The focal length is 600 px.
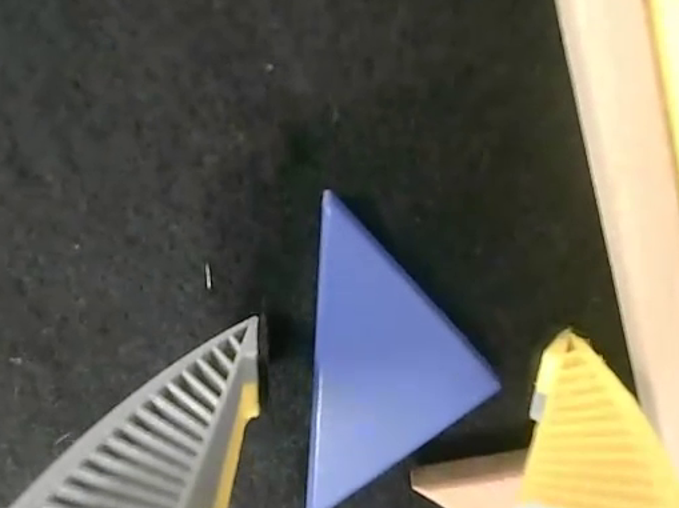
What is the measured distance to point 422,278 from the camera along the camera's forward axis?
4.73 inches

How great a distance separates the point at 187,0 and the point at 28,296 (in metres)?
0.07

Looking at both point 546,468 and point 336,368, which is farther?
point 336,368

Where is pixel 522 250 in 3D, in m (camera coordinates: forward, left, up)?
(0.117, -0.035, 0.001)

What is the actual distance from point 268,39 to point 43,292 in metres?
0.07

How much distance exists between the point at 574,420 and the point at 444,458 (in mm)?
38

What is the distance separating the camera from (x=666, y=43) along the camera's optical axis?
10.4 cm

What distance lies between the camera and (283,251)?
122 mm

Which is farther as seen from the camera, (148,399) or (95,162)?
(95,162)

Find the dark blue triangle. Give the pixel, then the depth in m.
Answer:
(379, 360), 0.124 m

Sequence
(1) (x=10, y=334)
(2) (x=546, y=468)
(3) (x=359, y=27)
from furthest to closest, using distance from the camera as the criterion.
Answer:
(1) (x=10, y=334) → (3) (x=359, y=27) → (2) (x=546, y=468)

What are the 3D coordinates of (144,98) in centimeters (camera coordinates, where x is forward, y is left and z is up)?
(11.8, 3.8, 3.1)

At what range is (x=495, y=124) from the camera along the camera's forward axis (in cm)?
11.2

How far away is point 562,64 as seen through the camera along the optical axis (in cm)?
10.9

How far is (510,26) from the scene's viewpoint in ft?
0.35

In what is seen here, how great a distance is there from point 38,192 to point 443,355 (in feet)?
0.30

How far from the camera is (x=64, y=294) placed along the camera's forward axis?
0.13m

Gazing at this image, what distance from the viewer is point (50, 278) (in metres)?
0.13
